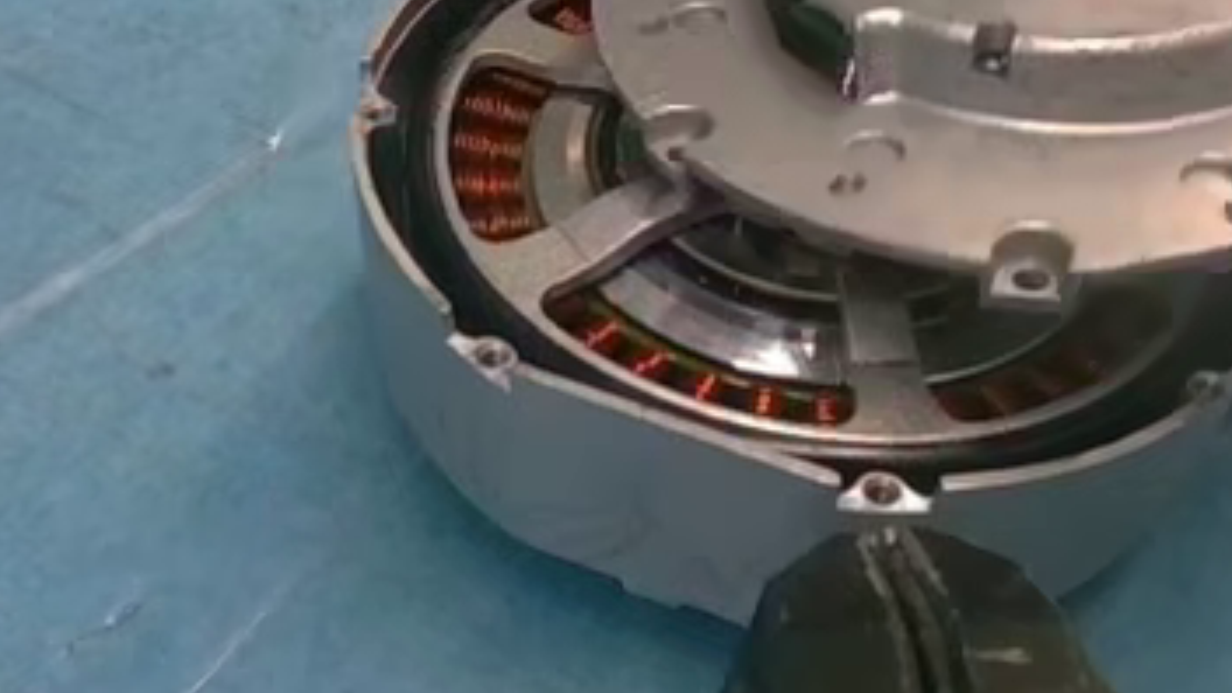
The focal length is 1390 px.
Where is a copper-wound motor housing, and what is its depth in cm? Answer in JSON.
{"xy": [523, 351], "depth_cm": 12.0}
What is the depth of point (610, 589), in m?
0.140
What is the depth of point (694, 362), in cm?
12.0
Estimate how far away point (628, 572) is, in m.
0.124
